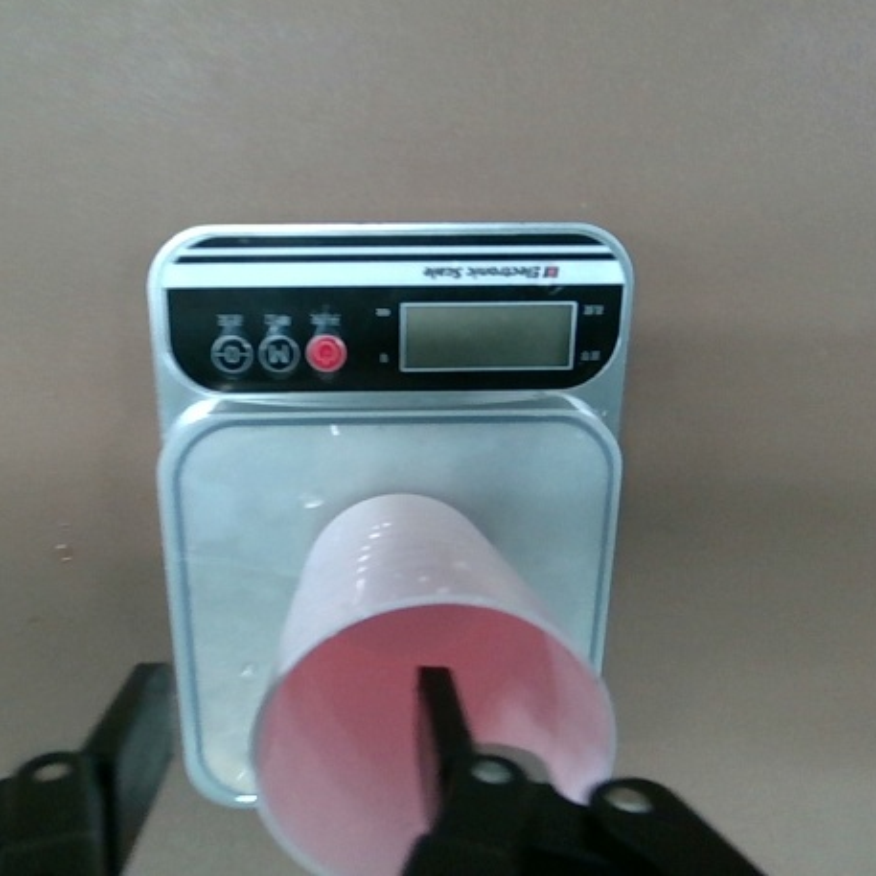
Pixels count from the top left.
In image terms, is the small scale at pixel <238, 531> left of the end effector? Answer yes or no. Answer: yes
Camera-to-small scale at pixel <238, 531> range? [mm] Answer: 239
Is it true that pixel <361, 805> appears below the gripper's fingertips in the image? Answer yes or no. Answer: yes
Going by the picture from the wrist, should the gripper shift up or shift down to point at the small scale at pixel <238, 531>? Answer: up
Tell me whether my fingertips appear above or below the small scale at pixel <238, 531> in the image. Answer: below
